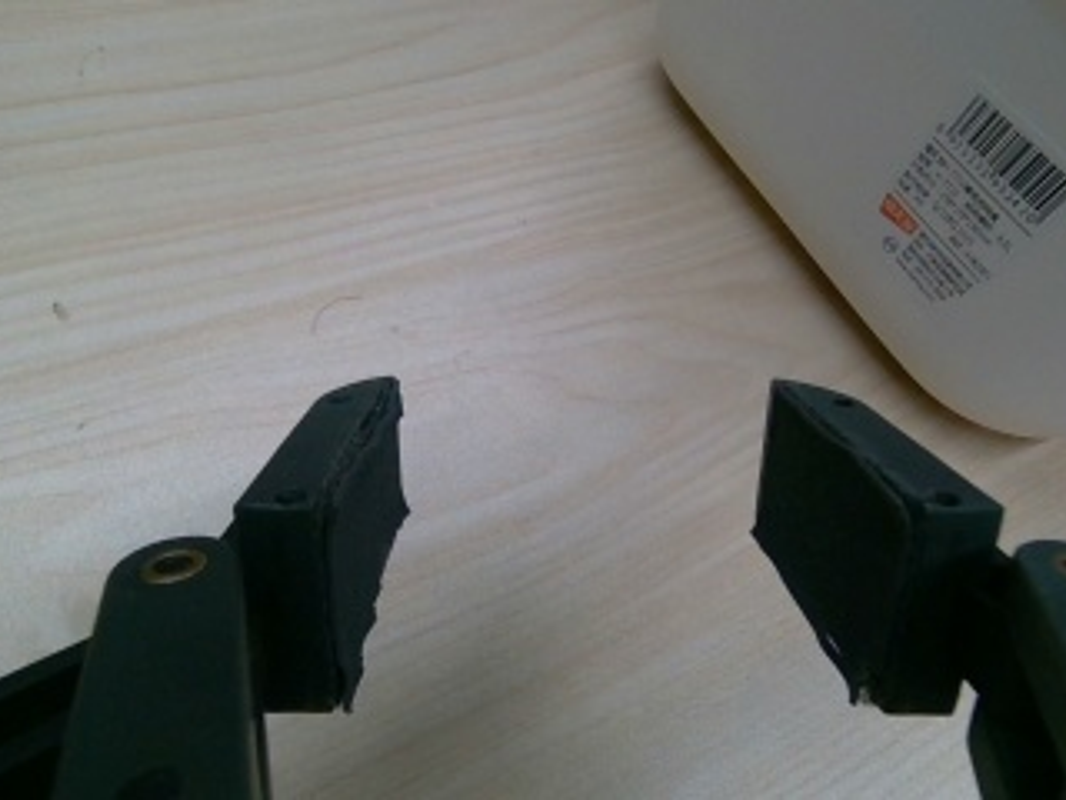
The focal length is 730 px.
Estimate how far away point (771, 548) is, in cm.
10.0
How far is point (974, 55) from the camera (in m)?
0.126
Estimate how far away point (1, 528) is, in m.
0.129
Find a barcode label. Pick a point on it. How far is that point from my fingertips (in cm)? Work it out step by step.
Where the fingertips would meet: pixel (584, 448), depth ≈ 11.4 cm
Barcode label: pixel (1014, 158), depth ≈ 12.6 cm
Forward = object depth - fingertip depth = 12.6 - 11.4 = 1.2 cm
Right of the fingertips ≈ 7.7 cm
Down from the fingertips ≈ -5.0 cm
Straight-line distance = √(forward² + right² + down²) = √(1.2² + 7.7² + (-5.0)²) = 9.3 cm
